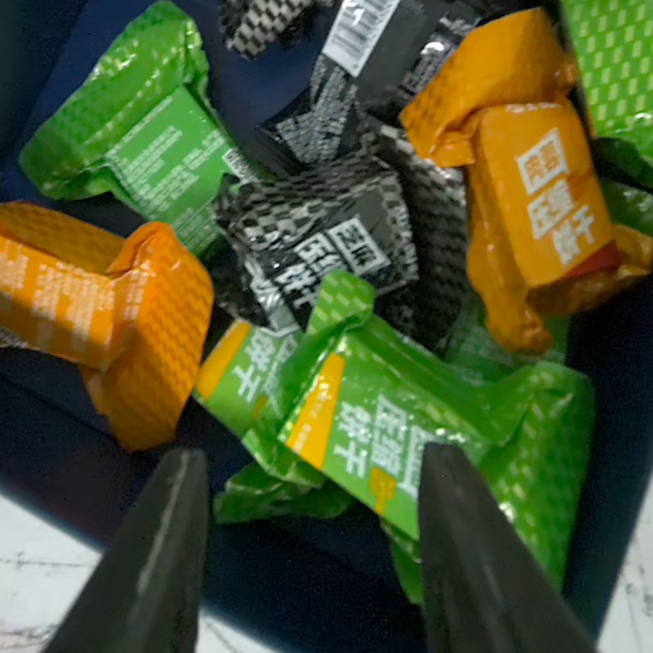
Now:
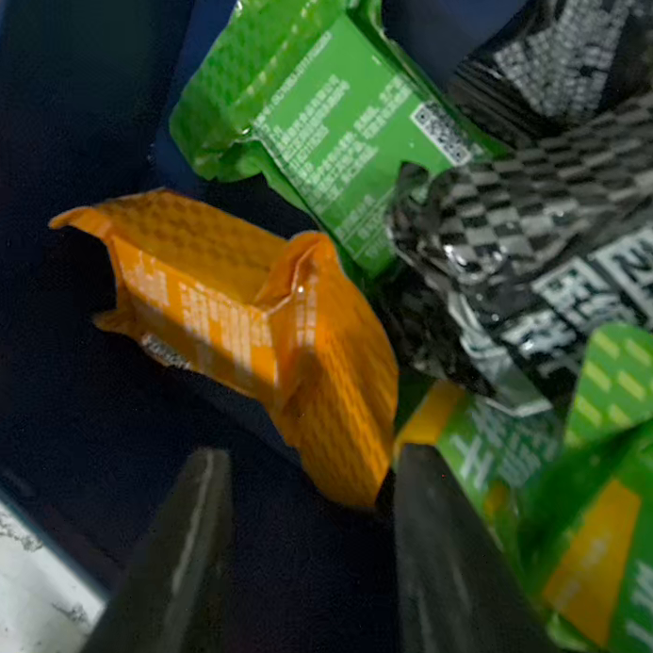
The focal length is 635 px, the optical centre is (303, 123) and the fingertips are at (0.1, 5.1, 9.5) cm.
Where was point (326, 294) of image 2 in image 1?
[155, 274]
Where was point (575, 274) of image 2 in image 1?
[317, 242]
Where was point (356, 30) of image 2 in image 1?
[190, 97]
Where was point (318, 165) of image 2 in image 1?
[154, 186]
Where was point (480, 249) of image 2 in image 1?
[266, 228]
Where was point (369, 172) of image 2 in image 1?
[191, 192]
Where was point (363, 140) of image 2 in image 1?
[188, 171]
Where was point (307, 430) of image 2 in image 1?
[122, 388]
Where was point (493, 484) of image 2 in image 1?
[258, 397]
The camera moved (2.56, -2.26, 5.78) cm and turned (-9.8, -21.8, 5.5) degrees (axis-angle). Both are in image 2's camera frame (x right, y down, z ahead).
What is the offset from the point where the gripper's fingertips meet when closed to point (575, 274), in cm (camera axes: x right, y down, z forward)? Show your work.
Match in image 1: (317, 242)
Lens distortion: small
With the camera's turn undone = (317, 242) rotated by (9.8, 21.8, -5.5) degrees = (578, 122)
Parallax in y = 122 - 274 = -152 px
Pixels from centre = 122 - 123 = -1 px
Depth = (focal length * move down - pixels from centre * move ahead) / parallax = (635 * (-2.26) - (-1) * 5.78) / (-152) = (-1435.1 - (-5.78)) / (-152) = -1429.32 / (-152) = 9.4 cm
Right of the camera = (x - centre x) * depth / focal length = (575 - 303) * 9.4 / 635 = 4.0 cm
Down from the camera = (y - centre y) * depth / focal length = (274 - 123) * 9.4 / 635 = 2.2 cm
Offset = (right, down, depth) - fingertips = (4.0, 2.2, 9.4) - (0.1, 5.1, 9.5) = (3.9, -2.9, -0.1) cm
If I closed now, would that point be between the fingertips? no
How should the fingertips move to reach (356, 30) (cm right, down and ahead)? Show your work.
Match in image 1: (190, 97)
Lens distortion: small
With the camera's turn undone = (190, 97) rotated by (9.8, 21.8, -5.5) degrees = (428, -16)
Parallax in x = 428 - 356 = 72 px
Pixels from centre = 428 - 303 = 125 px
Depth = (focal length * move right - pixels from centre * move ahead) / parallax = (635 * 2.56 - 125 * 5.78) / 72 = (1625.6 - 722.5) / 72 = 903.1 / 72 = 12.5 cm
Right of the camera: about 1.1 cm
Down from the camera: about -1.7 cm
Offset = (right, down, depth) - fingertips = (1.1, -1.7, 12.5) - (0.1, 5.1, 9.5) = (1.0, -6.8, 3.0) cm
If I closed now, would that point be between the fingertips? no
